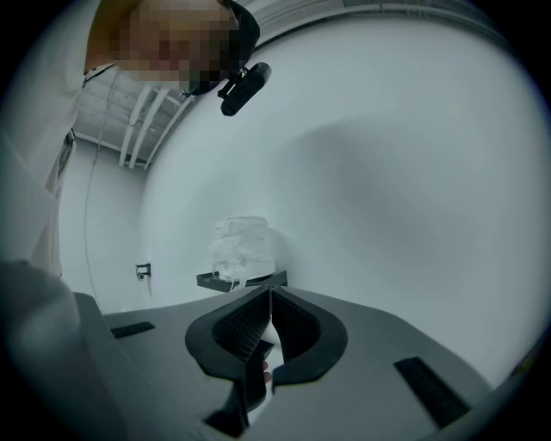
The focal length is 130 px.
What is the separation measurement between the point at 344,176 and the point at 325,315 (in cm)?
22.3

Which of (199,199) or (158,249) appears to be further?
(158,249)

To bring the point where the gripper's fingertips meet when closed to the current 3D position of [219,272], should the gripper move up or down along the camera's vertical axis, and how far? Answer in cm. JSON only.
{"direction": "down", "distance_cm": 3.1}

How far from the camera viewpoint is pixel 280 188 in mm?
275

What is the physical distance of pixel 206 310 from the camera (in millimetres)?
62

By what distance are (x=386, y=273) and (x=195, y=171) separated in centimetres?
68.6

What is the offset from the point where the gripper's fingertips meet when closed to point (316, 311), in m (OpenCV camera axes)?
(0.031, 0.000, -0.041)

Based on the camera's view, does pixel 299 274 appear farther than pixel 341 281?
Yes

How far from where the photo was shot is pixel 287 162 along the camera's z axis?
0.905 ft

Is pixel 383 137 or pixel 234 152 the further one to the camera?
pixel 234 152

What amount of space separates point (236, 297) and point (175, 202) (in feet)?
2.285

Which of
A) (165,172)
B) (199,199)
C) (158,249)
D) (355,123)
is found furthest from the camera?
(165,172)

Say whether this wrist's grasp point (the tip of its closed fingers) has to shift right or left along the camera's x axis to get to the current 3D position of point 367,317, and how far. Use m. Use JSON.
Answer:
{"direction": "right", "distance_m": 0.058}

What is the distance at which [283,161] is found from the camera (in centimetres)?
28.1

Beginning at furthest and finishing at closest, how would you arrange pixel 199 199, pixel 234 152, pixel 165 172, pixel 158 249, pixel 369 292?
pixel 165 172 → pixel 158 249 → pixel 199 199 → pixel 234 152 → pixel 369 292

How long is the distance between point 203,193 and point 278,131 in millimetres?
324

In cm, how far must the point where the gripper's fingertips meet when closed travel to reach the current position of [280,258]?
15.0

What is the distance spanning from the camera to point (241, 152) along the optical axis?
359 mm

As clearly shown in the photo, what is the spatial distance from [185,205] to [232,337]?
1.890 ft

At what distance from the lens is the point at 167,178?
2.404 ft

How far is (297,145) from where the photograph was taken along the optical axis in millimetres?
269

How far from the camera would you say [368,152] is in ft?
0.633

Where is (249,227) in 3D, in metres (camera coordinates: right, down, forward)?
(-0.042, 0.012, 0.205)

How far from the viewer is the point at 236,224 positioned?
19.8cm

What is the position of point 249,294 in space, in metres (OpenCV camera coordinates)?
(-0.020, 0.056, 0.090)

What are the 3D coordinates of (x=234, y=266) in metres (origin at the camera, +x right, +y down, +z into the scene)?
(-0.061, 0.069, 0.184)

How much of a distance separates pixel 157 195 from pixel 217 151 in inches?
32.76
